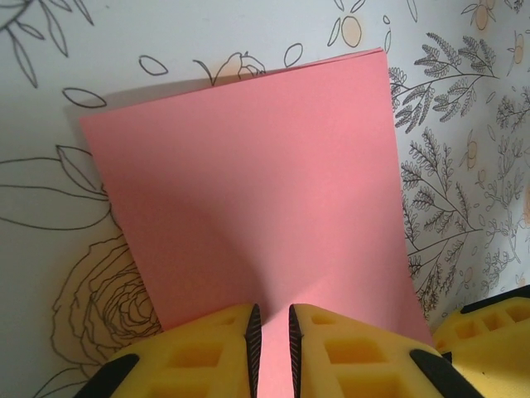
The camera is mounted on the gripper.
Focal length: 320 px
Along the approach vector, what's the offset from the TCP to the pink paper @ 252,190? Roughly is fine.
The gripper's remaining advance to be level with the pink paper @ 252,190 is 1 cm.

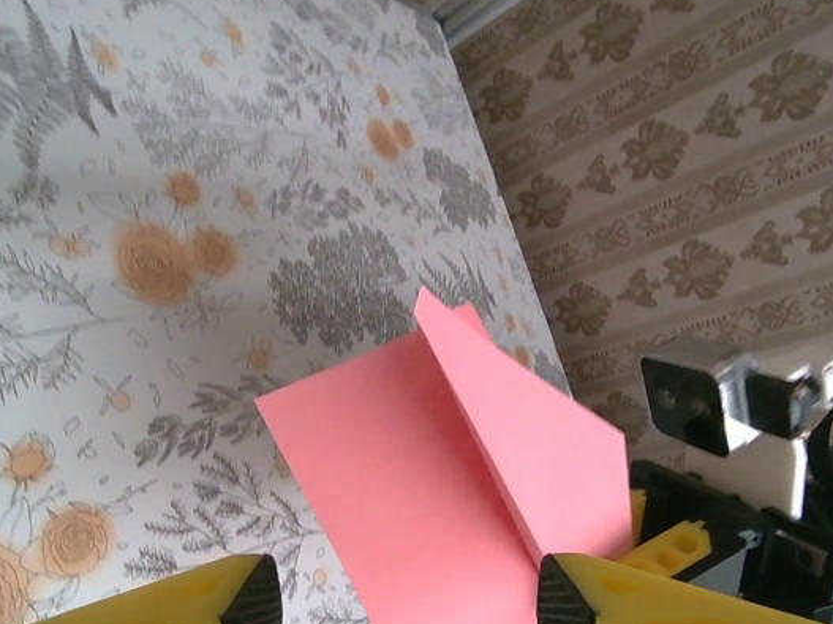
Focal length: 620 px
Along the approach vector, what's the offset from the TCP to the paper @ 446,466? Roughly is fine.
The gripper's remaining advance to be level with the paper @ 446,466 is 10 cm.

